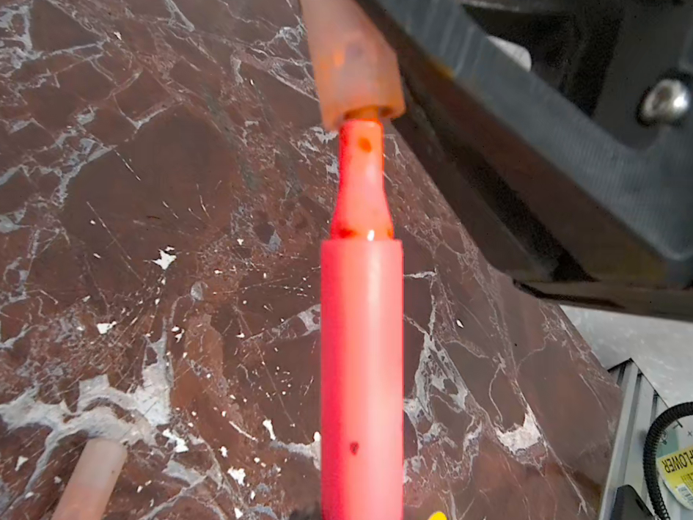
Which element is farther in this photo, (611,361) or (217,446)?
(611,361)

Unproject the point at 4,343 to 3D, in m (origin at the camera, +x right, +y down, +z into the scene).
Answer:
(-0.135, 0.031, 0.200)

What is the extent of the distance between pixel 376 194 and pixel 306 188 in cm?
29.9

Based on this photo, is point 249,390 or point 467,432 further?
point 467,432

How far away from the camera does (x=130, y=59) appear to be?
1.094ft

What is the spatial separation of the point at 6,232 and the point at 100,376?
0.074 m

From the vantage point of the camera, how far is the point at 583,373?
49.8 cm

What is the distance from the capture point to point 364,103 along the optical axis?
3.33 inches

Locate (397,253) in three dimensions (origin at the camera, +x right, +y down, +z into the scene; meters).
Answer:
(0.008, -0.001, 0.081)

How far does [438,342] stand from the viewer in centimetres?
37.5

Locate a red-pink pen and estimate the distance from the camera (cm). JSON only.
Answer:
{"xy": [360, 370], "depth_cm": 7.6}

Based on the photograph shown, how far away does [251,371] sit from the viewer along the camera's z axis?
0.262 m

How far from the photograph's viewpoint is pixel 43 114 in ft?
0.883

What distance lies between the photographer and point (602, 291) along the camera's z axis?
9.4 cm

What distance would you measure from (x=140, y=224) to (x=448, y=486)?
9.11 inches

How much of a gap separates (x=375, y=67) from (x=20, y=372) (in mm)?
189

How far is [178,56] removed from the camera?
366 millimetres

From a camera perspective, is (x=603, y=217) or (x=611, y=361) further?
(x=611, y=361)
